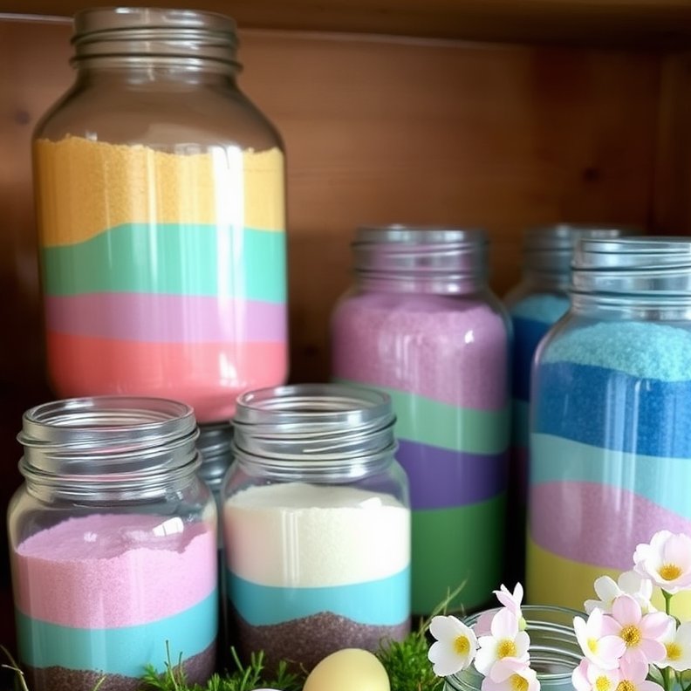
Operator: Sanity check: how long is the jar with purple sand layer at (161, 217) really, in cm? Answer in JSON.
Robot: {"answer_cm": 17}
Operator: How wide must the gripper open to fit around the jar with purple sand layer at (161, 217), in cm? Answer in JSON.
Robot: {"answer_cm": 10}
